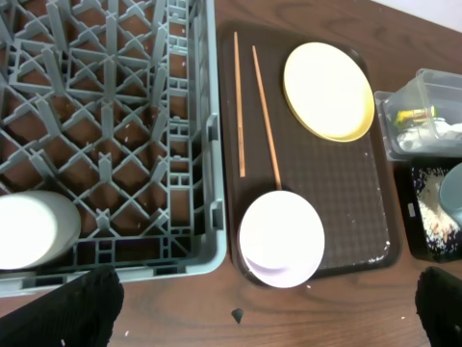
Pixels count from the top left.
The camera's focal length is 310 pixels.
Query: Any idea how wide the yellow plate located at (327, 91) is? Answer in centimeters.
Result: Roughly 18.5 cm.
Query: Which would the camera see as farther away: the chopstick located at (261, 91) or the grey dish rack located at (88, 114)?
Result: The chopstick is further away.
